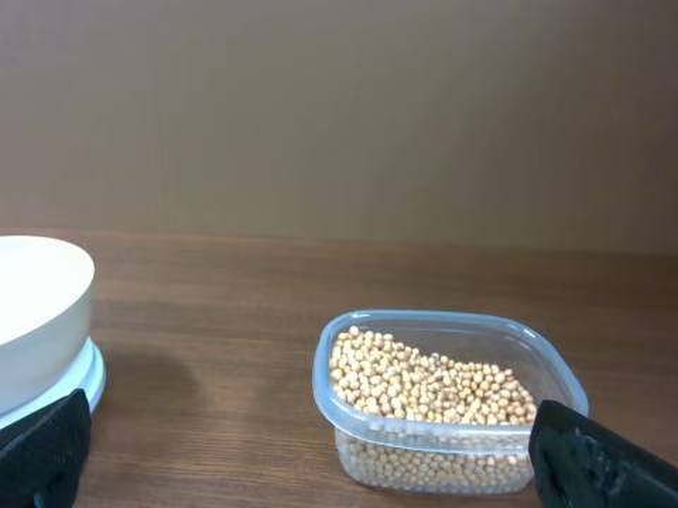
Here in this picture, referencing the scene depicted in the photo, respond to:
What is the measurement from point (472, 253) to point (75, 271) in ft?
1.57

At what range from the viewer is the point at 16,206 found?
2.009 ft

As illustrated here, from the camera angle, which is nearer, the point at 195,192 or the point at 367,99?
the point at 367,99

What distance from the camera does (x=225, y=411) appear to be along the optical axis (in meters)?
0.34

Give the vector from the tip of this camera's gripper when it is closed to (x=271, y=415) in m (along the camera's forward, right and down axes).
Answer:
(0.247, -0.045, 0.087)

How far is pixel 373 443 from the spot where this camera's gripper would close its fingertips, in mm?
185

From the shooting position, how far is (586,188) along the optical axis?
0.61m

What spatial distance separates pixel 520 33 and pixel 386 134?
185mm

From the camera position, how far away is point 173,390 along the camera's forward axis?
14.09 inches

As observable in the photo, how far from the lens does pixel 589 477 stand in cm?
7.8

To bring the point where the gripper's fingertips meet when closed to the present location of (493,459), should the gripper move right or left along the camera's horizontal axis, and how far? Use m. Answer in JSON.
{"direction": "right", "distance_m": 0.092}

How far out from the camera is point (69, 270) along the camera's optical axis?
1.131 ft

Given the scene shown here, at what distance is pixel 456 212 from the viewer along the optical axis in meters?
0.63

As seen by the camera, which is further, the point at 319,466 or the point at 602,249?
the point at 602,249

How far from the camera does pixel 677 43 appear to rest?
21.17 inches

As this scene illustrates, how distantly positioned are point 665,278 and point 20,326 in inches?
27.70

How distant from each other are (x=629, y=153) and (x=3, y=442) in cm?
69.0

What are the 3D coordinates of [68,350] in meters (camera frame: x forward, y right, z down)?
(0.289, -0.178, 0.064)

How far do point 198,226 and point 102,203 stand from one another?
0.14 m

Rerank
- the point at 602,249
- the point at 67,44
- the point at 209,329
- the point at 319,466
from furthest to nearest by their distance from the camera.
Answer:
the point at 602,249 → the point at 67,44 → the point at 209,329 → the point at 319,466

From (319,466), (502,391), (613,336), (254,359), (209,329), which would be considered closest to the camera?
(319,466)

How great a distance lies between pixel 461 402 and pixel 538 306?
0.24 m

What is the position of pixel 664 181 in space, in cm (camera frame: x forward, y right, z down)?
(61.1, 41.9, -9.4)

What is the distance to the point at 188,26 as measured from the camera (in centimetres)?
51.6

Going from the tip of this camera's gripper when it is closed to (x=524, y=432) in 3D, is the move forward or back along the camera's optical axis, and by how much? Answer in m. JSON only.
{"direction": "forward", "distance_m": 0.153}

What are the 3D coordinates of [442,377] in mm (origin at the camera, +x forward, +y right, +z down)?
(331, 73, 88)

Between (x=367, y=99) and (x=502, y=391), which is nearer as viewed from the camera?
(x=502, y=391)
